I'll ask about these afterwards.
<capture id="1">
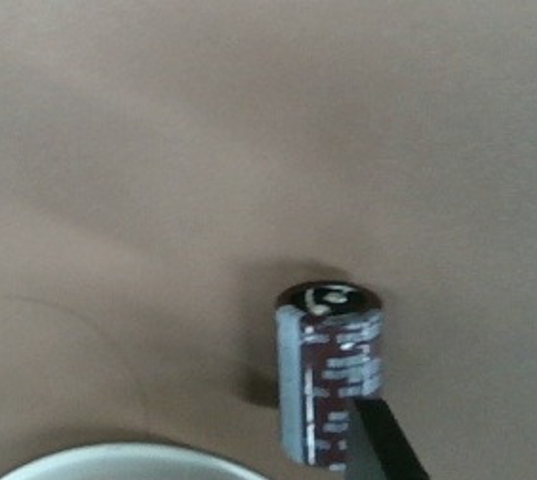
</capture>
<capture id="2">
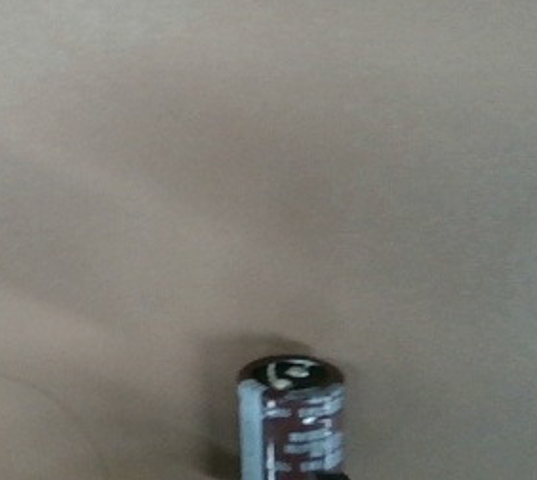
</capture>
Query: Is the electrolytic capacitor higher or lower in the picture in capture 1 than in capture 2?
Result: Higher
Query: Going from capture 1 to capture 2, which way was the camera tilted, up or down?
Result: Up
